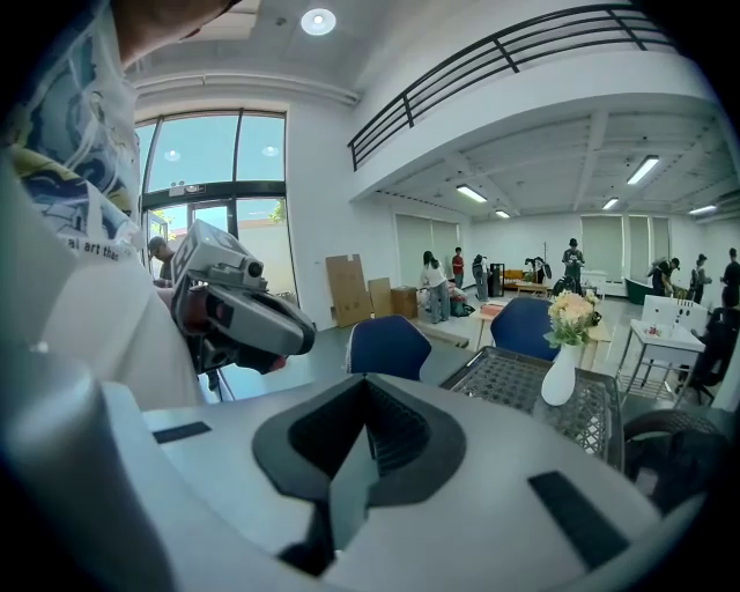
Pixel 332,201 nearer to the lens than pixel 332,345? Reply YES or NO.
NO
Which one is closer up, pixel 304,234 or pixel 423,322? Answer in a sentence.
It looks like pixel 304,234 is nearer.
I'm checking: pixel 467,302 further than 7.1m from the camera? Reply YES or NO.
NO
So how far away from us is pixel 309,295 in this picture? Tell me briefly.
About 3.07m.
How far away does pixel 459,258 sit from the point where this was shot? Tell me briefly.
Roughly 5.35m.
